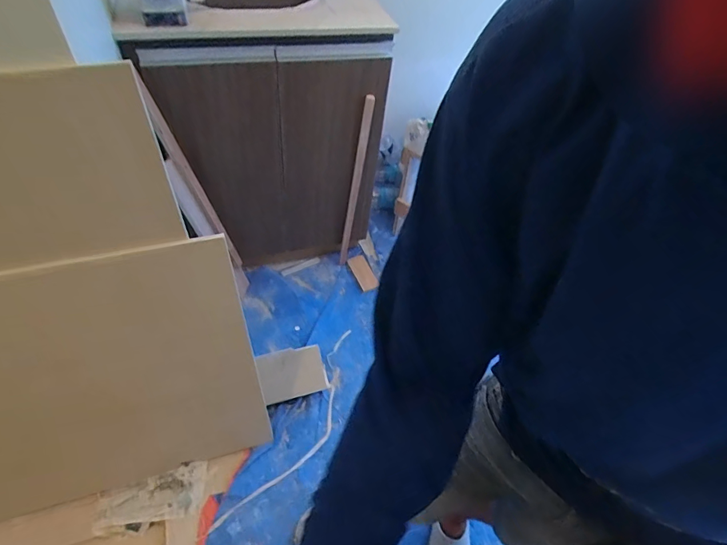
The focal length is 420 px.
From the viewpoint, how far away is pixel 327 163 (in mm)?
1576

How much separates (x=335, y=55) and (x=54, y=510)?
1.448 metres

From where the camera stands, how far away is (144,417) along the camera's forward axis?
104.8 cm

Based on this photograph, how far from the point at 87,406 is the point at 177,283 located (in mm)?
381

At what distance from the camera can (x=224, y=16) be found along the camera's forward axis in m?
1.061

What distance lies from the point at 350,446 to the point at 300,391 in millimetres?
1024

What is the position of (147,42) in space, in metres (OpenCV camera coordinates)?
(-0.533, -0.566, 1.034)

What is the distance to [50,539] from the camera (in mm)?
1101

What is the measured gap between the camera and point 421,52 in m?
1.358

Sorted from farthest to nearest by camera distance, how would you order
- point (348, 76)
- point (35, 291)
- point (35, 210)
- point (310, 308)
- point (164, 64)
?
point (310, 308)
point (348, 76)
point (164, 64)
point (35, 210)
point (35, 291)

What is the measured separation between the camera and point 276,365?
1.313m

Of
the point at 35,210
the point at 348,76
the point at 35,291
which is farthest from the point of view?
the point at 348,76

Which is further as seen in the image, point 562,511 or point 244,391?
point 244,391

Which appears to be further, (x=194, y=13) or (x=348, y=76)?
(x=348, y=76)

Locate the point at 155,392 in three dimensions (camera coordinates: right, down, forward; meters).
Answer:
(-0.511, 0.294, 1.030)

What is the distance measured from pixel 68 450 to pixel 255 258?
0.916 metres

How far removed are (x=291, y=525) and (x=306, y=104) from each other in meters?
1.211

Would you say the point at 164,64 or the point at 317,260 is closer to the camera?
the point at 164,64

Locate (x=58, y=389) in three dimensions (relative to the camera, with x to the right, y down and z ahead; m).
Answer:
(-0.673, 0.258, 0.926)

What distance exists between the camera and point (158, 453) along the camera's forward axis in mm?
1118

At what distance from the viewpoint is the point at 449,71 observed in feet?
4.894

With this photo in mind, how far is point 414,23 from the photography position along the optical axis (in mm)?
1264

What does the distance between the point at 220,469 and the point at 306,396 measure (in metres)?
0.312
